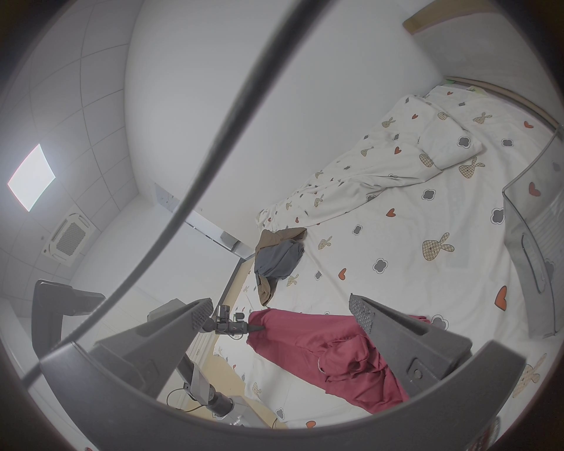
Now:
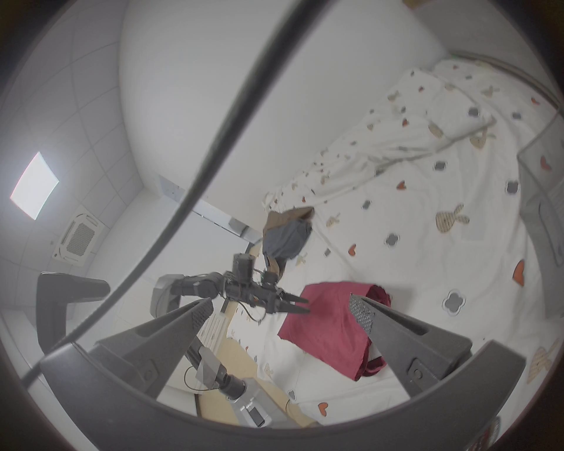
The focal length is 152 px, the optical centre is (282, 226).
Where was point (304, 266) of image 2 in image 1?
[295, 287]
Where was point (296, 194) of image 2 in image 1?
[290, 214]
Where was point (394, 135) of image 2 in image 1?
[386, 162]
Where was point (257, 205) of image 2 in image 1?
[250, 221]
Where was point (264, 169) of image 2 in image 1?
[260, 187]
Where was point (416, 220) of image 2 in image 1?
[404, 248]
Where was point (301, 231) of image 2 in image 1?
[294, 252]
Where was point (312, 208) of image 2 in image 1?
[305, 229]
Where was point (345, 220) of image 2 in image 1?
[337, 244]
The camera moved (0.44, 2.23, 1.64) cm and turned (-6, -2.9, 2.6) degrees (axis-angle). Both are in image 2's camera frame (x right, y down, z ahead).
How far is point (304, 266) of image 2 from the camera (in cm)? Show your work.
Match in image 1: (295, 287)
Lens distortion: small
Without the rotation = (295, 287) rotated by (6, 2.9, -2.6) degrees = (305, 269)
Parallax in y = 269 - 266 = 3 px, too small to triangulate
Depth by eye ≈ 68.0 cm
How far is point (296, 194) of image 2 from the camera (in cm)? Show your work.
Match in image 1: (290, 214)
Lens distortion: small
Without the rotation = (290, 214) rotated by (6, 2.9, -2.6) degrees = (297, 197)
Parallax in y = 197 - 194 = 3 px, too small to triangulate
Depth by eye ≈ 114.5 cm
